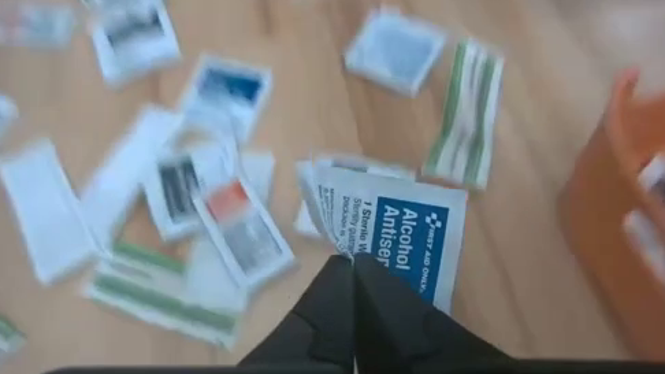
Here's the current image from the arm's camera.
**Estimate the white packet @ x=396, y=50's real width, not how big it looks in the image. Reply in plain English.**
Roughly 0.050 m.

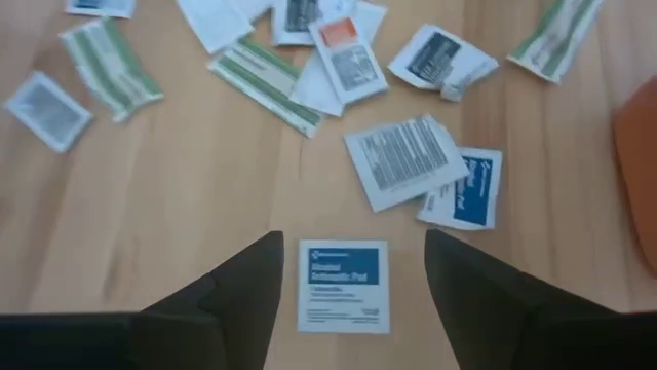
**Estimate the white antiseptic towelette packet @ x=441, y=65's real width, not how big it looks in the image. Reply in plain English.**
Roughly 0.048 m.

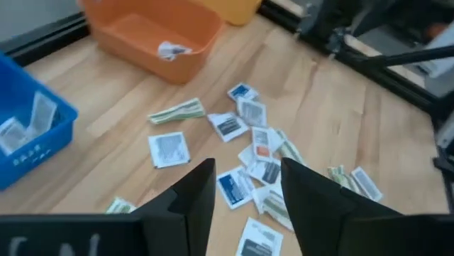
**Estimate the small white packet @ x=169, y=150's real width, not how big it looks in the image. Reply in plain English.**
Roughly 0.049 m.

